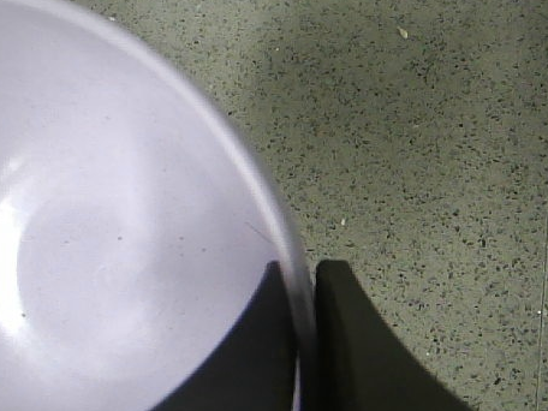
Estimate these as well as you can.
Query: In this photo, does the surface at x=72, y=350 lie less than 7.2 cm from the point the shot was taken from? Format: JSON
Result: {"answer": false}
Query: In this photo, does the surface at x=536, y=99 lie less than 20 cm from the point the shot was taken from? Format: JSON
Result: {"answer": false}
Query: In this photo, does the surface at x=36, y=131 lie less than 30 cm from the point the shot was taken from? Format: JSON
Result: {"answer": true}
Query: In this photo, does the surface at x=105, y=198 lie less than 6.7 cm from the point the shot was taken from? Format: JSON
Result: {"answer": false}
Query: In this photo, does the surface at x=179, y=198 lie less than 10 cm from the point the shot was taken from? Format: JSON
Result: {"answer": false}
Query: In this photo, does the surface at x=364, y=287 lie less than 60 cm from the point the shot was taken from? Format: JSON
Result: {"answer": true}
